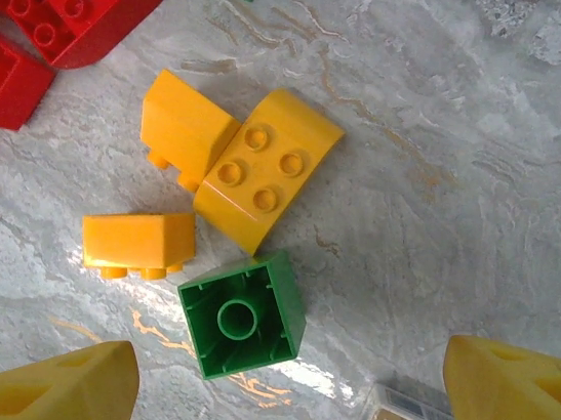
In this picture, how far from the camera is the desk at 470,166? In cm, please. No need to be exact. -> 16 cm
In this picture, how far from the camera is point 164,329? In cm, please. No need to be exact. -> 18 cm
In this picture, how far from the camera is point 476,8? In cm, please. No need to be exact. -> 15 cm
